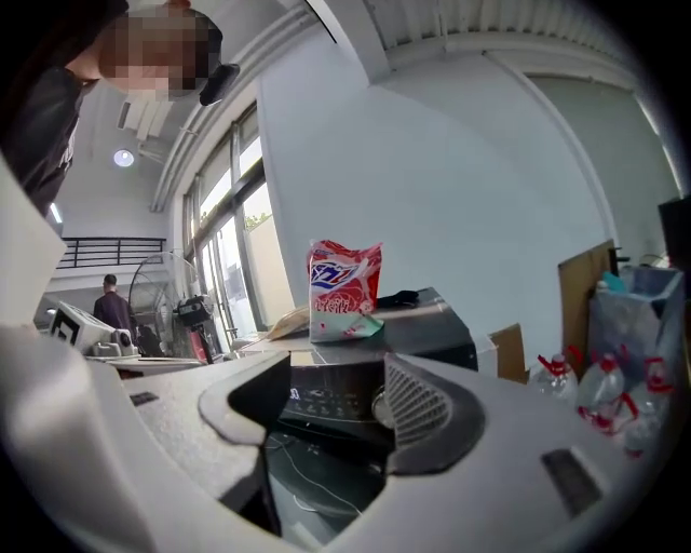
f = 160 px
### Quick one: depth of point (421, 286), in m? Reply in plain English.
From the lens, point (421, 286) is about 0.856 m away.

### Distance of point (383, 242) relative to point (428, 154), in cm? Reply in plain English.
The 3D distance between point (428, 154) and point (383, 242) comes to 61.2 cm.

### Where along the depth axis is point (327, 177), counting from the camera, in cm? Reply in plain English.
Point (327, 177) appears at a camera distance of 104.8 cm.

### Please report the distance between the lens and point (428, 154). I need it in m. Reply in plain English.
The camera sees point (428, 154) at a depth of 0.776 m.

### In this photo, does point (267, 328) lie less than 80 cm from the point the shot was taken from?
no

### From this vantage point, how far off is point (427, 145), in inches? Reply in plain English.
Along the camera's viewing axis, point (427, 145) is 30.3 in out.

